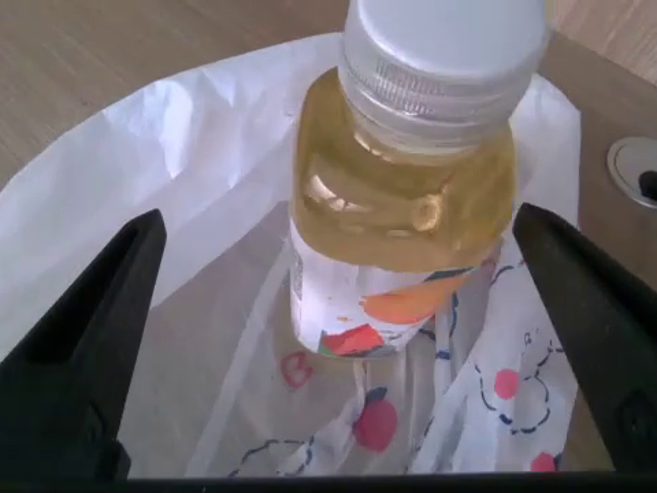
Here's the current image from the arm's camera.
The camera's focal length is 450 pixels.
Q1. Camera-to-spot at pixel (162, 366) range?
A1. about 216 millimetres

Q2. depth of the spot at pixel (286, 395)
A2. about 217 millimetres

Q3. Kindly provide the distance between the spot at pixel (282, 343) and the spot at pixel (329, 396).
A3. about 35 millimetres

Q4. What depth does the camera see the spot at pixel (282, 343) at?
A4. about 227 millimetres

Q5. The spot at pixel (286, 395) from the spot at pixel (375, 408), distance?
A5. about 43 millimetres

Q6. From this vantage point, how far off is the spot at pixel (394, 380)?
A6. about 220 millimetres

